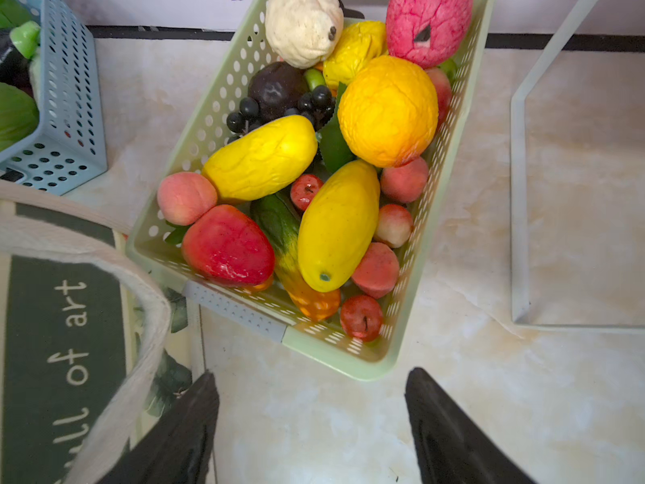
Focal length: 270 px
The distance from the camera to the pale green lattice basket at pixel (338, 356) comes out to 6.3 inches.
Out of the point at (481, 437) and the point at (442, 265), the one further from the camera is the point at (442, 265).
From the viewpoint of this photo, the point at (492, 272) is 9.2 inches away.
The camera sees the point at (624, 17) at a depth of 10.9 inches.
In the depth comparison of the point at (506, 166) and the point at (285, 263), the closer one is the point at (285, 263).
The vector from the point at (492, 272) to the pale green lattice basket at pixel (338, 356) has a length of 6.2 inches.
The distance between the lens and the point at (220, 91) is 9.6 inches.
